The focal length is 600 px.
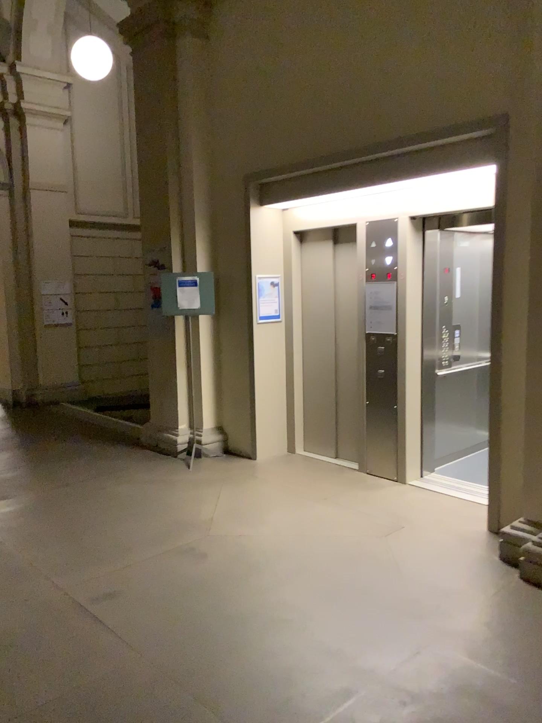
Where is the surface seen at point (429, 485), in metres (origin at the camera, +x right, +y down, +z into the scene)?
(1.31, 1.08, 4.91)

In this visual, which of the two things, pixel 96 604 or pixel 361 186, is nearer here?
pixel 96 604

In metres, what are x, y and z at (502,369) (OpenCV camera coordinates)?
(1.49, 0.11, 3.83)

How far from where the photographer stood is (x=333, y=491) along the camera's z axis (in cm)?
487

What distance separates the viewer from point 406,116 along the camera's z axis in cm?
421

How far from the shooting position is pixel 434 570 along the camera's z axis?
11.3ft

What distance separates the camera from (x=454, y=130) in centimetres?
396

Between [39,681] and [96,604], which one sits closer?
[39,681]

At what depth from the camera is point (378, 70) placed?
4.34 meters

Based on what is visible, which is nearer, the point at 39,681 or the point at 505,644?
the point at 39,681

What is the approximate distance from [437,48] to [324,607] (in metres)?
3.56

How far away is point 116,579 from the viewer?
3408 millimetres

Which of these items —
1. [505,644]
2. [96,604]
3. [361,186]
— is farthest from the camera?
[361,186]

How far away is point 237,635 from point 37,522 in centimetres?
207

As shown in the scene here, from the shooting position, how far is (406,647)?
2.73 metres

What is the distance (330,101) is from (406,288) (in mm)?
1592

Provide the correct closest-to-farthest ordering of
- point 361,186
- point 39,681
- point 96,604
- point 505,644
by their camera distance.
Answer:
point 39,681
point 505,644
point 96,604
point 361,186

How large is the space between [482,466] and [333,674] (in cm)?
286

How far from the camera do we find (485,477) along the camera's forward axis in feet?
13.3

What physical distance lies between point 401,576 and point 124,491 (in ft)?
7.91

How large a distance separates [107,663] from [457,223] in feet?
12.8

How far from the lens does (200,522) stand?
4.22 meters

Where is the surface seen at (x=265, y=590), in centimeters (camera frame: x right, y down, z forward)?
(-2, 129, 326)
